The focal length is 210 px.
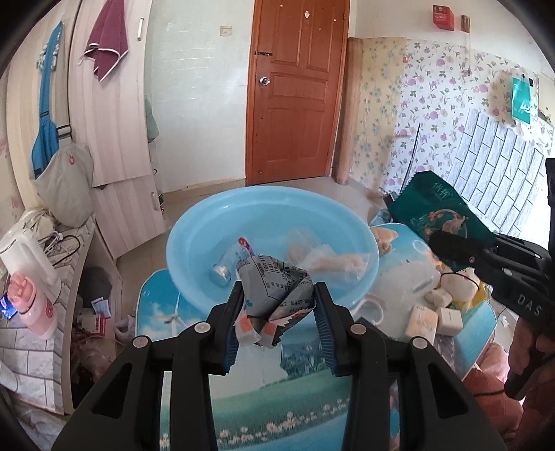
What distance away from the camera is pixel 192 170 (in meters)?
1.463

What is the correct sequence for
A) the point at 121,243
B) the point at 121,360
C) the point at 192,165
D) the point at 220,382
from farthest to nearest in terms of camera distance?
the point at 192,165 > the point at 121,243 > the point at 220,382 > the point at 121,360

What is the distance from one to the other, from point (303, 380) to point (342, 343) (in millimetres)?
166

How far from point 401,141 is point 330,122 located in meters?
0.691

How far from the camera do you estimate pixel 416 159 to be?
1.242 meters

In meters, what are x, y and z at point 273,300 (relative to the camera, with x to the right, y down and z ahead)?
(-0.002, 0.031, 0.095)

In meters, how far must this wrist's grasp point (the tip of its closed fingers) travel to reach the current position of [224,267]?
0.169

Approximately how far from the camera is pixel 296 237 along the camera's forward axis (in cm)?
30.7

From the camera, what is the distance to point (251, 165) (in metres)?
1.663

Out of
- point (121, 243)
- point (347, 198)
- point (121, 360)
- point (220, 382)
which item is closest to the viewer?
point (121, 360)

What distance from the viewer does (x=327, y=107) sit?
5.306ft

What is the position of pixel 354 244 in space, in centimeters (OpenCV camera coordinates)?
(10.1, 1.5, 26.9)

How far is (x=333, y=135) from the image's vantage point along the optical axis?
182.0 centimetres

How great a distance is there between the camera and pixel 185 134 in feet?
4.186

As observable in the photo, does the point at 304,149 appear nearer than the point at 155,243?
No

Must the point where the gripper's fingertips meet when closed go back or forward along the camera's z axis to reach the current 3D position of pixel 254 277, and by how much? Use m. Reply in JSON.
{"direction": "back", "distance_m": 0.028}

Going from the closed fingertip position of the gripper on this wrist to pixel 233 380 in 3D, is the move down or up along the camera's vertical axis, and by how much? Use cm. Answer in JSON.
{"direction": "down", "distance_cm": 12.2}

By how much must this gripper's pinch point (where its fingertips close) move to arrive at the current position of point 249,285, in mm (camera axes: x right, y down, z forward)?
(-13, -10, -33)

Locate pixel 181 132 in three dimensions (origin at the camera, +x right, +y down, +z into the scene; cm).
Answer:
(-67.3, -69.7, 125.2)

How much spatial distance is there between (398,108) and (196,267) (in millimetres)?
1723

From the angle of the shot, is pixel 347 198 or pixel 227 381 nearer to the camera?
pixel 227 381

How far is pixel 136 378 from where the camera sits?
1.77 inches

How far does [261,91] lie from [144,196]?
111.1 centimetres

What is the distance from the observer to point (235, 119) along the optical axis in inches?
54.49

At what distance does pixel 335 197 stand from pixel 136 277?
1.543m

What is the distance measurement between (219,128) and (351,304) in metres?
1.531

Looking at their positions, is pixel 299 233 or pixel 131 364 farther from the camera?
pixel 299 233
